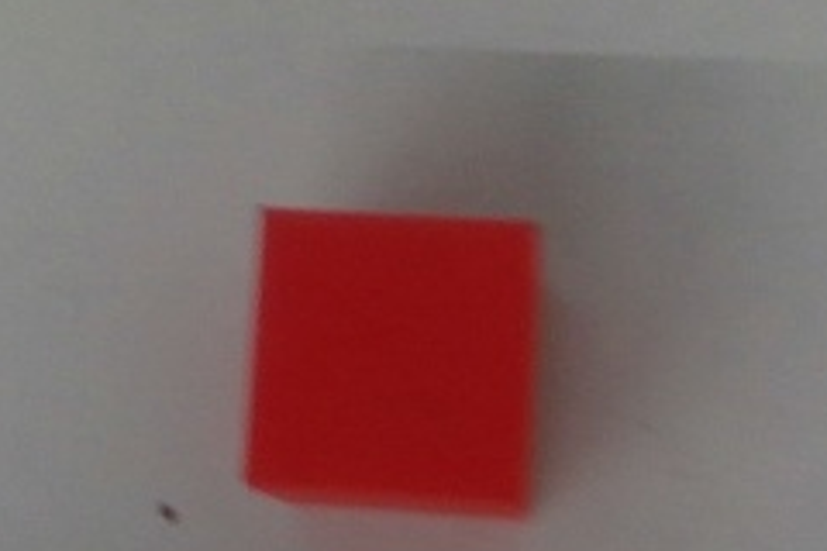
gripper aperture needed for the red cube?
Roughly 51 mm.

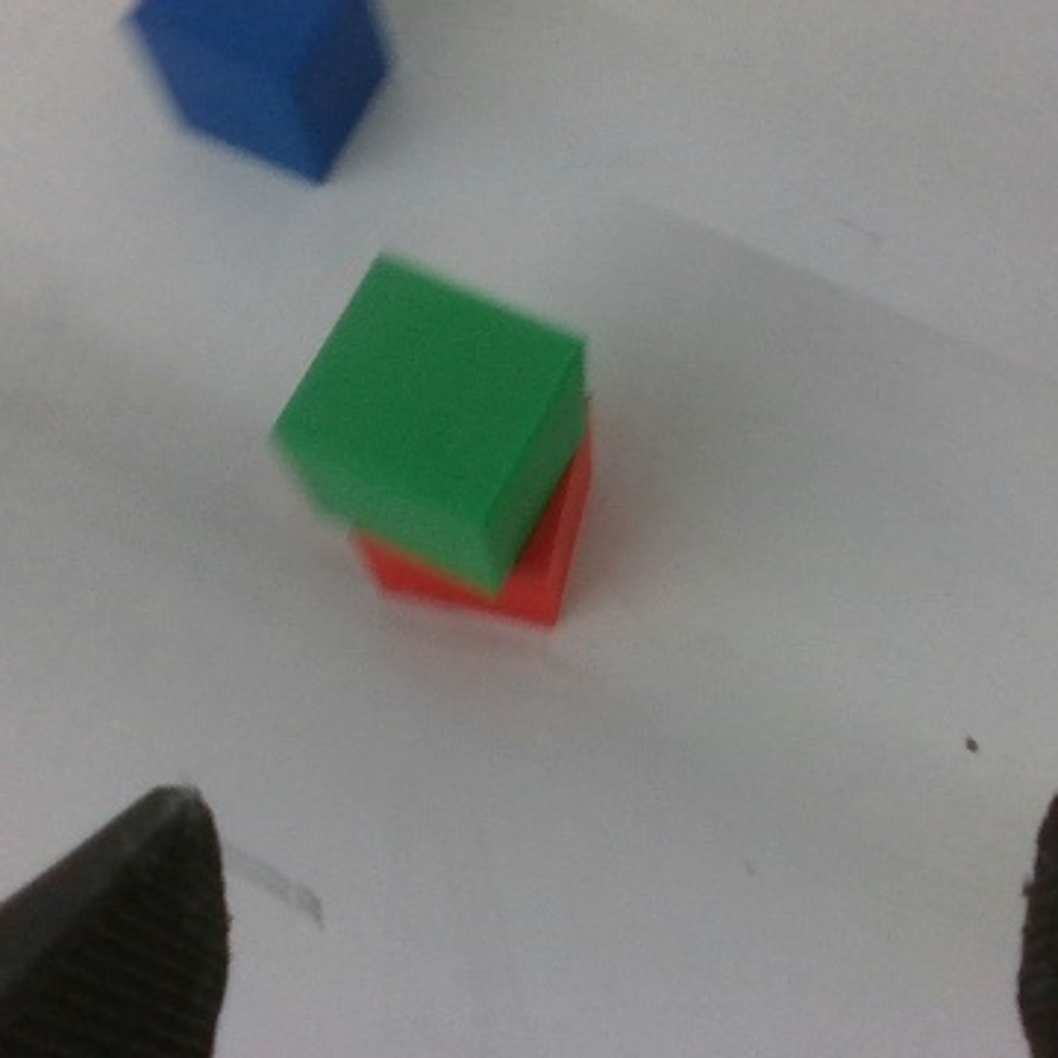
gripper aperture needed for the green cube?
Roughly 66 mm.

